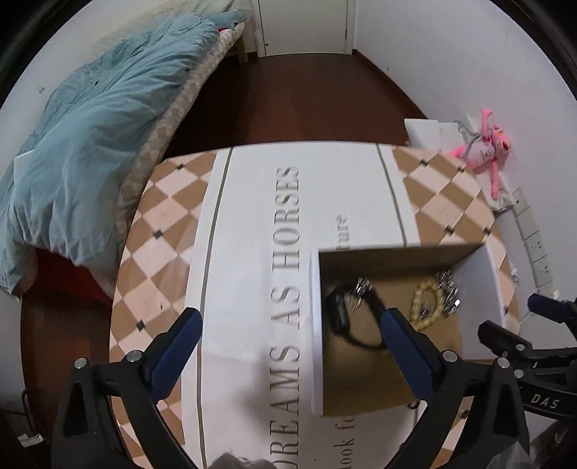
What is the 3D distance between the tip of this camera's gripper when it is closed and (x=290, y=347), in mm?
89

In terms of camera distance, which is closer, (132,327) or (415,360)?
(415,360)

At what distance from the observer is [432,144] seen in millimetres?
643

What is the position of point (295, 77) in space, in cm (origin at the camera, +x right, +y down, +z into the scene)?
(3.3, -122.1, 127.4)

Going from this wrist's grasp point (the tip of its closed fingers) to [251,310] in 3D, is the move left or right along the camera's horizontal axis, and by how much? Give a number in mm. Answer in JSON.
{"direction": "left", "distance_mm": 39}

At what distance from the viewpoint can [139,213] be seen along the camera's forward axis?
269 mm

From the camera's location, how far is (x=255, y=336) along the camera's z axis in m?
0.20

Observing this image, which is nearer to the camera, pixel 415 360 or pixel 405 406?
pixel 415 360

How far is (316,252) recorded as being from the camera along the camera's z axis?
0.16m

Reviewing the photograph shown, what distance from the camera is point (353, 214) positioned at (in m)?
0.25

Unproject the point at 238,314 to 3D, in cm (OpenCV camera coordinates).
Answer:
(-5.2, 6.9, 21.0)

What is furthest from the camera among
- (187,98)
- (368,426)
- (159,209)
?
(187,98)

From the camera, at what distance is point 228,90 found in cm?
124.3

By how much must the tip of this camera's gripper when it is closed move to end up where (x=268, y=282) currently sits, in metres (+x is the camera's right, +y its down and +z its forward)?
(-0.022, 0.003, 0.092)

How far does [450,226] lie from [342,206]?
15.5 centimetres

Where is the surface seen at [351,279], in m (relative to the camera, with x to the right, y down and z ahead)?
(0.059, 0.033, 0.206)

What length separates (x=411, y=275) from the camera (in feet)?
0.70

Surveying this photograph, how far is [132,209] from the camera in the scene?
1.080 ft

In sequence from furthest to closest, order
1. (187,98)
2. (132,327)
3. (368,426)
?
(187,98), (132,327), (368,426)

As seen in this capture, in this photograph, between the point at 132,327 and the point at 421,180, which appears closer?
the point at 132,327

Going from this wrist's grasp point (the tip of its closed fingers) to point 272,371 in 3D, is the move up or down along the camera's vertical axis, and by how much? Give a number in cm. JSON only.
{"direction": "down", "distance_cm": 8.5}

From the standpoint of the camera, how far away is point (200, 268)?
231 millimetres

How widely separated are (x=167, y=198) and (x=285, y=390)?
284 millimetres

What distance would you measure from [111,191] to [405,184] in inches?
17.17

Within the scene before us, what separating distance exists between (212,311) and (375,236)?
195 millimetres

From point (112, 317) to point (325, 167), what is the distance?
13.83 inches

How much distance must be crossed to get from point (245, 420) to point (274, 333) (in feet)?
0.32
